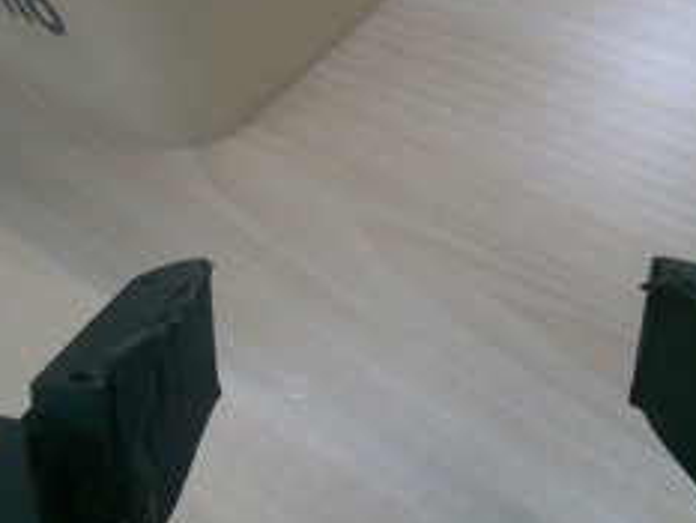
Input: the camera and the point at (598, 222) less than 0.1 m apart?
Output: no
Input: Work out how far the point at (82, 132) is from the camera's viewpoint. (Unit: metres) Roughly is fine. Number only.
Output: 0.23
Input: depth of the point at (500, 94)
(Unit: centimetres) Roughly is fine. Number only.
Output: 22
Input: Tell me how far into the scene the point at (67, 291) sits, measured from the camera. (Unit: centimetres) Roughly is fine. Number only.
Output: 19
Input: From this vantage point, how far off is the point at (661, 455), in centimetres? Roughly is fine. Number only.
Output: 15
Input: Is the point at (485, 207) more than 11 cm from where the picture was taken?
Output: yes
